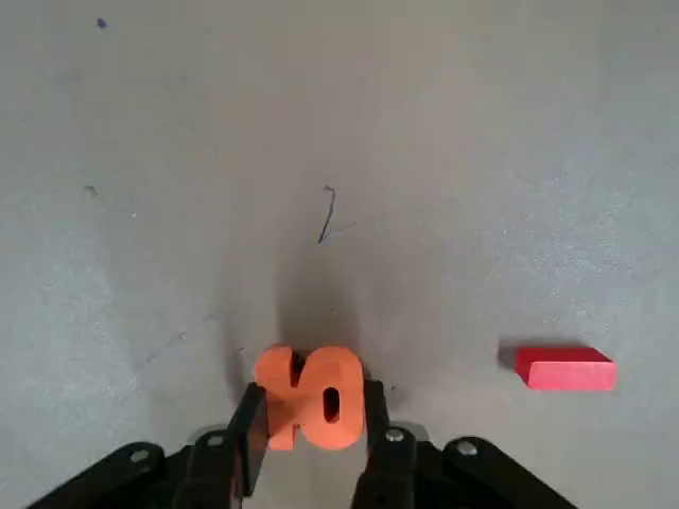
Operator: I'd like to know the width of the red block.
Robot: 1.5 cm.
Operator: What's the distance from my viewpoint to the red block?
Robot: 14.8 cm.
